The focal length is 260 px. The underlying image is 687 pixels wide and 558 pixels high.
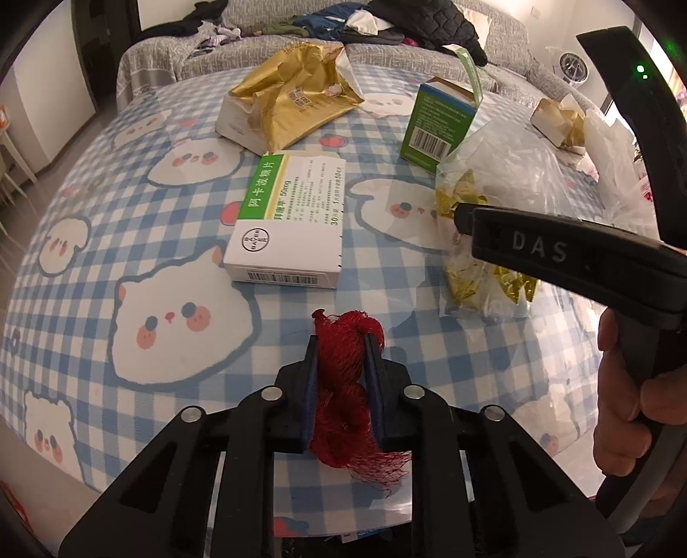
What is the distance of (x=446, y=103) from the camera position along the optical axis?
0.149 meters

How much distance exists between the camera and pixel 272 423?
0.067 metres

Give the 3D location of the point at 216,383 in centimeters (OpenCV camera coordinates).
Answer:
(-6.3, 5.1, 11.6)

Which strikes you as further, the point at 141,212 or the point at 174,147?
the point at 174,147

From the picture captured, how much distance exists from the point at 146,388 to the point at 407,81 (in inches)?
19.96

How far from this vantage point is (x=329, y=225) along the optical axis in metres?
0.140

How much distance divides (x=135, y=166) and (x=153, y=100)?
0.249m

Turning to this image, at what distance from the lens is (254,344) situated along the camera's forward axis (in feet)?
0.419

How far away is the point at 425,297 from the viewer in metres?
0.149

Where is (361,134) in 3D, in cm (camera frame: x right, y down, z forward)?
(2.0, -14.3, 22.8)

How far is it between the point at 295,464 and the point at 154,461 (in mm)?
74

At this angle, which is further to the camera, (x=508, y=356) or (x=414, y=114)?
(x=414, y=114)

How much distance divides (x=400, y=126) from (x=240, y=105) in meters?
0.169

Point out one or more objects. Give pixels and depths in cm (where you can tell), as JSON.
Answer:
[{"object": "white medicine box", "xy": [288, 228], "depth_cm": 13.6}, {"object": "checked table", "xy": [129, 223], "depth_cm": 15.9}, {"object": "red mesh netting", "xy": [344, 386]}, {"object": "green carton", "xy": [442, 120], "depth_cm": 16.1}, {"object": "gold packet", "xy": [292, 95], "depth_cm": 20.6}]

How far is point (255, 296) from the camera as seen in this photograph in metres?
0.140

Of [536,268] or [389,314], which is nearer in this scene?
[536,268]

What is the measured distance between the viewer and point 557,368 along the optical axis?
13.0 centimetres

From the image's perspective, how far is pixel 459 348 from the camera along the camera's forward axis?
135 mm
